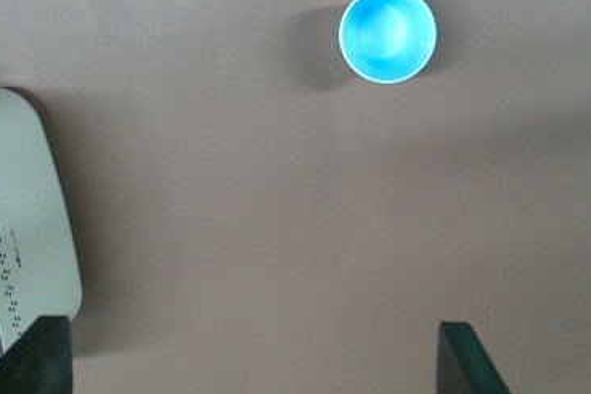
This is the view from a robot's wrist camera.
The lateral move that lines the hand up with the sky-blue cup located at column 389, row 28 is 3.8 inches to the right.
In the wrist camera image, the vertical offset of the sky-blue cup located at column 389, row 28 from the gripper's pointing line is 4.3 inches up.
